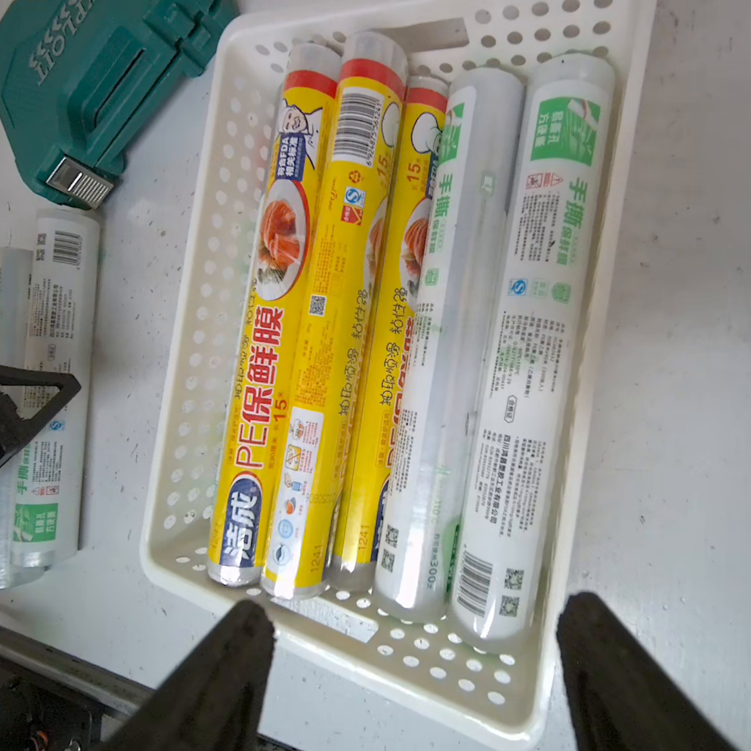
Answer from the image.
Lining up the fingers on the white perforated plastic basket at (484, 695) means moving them 0.04 m to the right and 0.13 m down.
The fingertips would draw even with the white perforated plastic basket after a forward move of 0.06 m.
